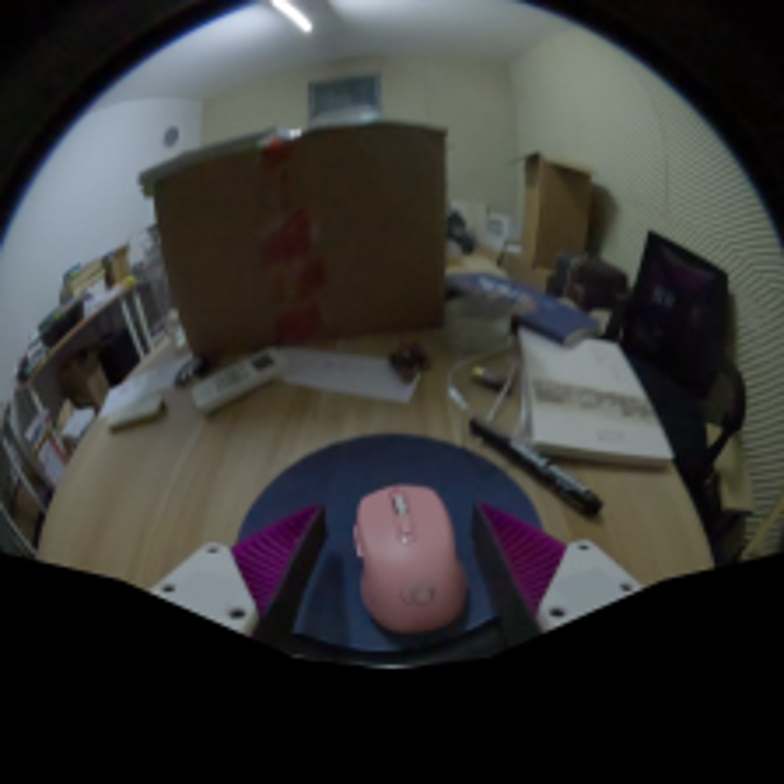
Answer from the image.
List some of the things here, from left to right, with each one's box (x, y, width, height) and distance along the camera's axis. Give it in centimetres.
1. cardboard box: [140, 122, 304, 235], 35.6 cm
2. white remote control: [192, 350, 95, 63], 37.0 cm
3. dark blue mouse pad: [238, 434, 304, 220], 24.7 cm
4. white paper sheet: [284, 350, 136, 52], 39.1 cm
5. pink computer mouse: [354, 486, 112, 148], 13.8 cm
6. blue book: [448, 273, 150, 73], 47.0 cm
7. black marker pen: [469, 416, 133, 102], 20.1 cm
8. white book: [518, 329, 154, 137], 28.8 cm
9. cardboard box: [522, 154, 70, 116], 142.0 cm

